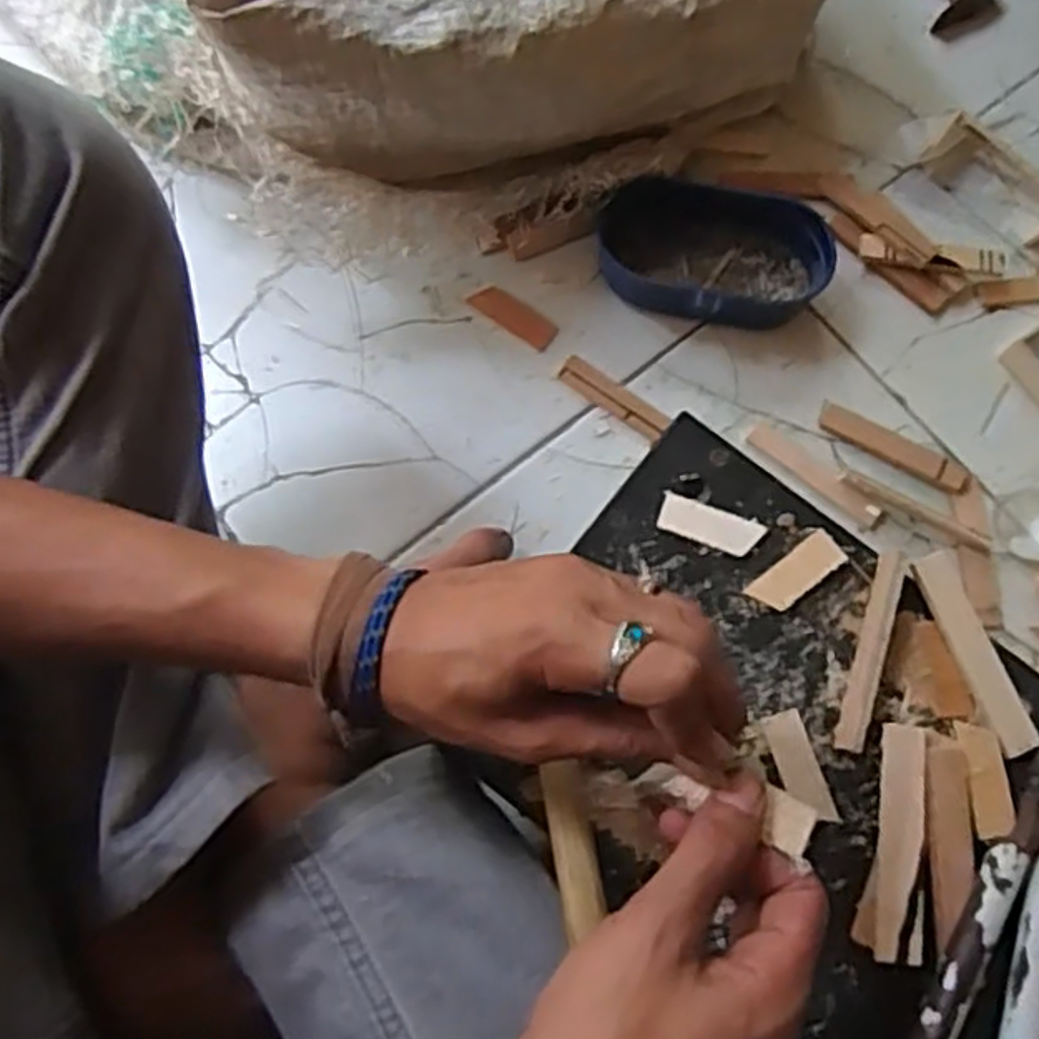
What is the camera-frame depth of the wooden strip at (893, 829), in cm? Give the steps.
Edge pixels: (912, 724), (878, 960)
Physical size across the view ~ 10.8 cm
Size in pixels = sqrt((912 - 878)**2 + (960 - 724)**2) = 238 px
Focal length ~ 960 px
Distance from the camera = focal length * physical size / size in pixels = 960 * 10.8 / 238 = 43.6 cm
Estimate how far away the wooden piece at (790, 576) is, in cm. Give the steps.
Edge pixels: (759, 605), (835, 541)
Physical size across the view ~ 5.0 cm
Size in pixels = sqrt((835 - 759)**2 + (605 - 541)**2) = 99 px
Distance from the camera = focal length * physical size / size in pixels = 960 * 5.0 / 99 = 48.5 cm
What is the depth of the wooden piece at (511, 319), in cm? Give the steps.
Edge pixels: (473, 291), (552, 343)
Physical size across the view ~ 6.5 cm
Size in pixels = sqrt((552 - 473)**2 + (343 - 291)**2) = 95 px
Distance from the camera = focal length * physical size / size in pixels = 960 * 6.5 / 95 = 65.7 cm
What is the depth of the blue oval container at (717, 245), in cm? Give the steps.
Edge pixels: (596, 236), (833, 278)
Physical size across the view ~ 16.5 cm
Size in pixels = sqrt((833 - 596)**2 + (278 - 236)**2) = 241 px
Distance from the camera = focal length * physical size / size in pixels = 960 * 16.5 / 241 = 65.7 cm
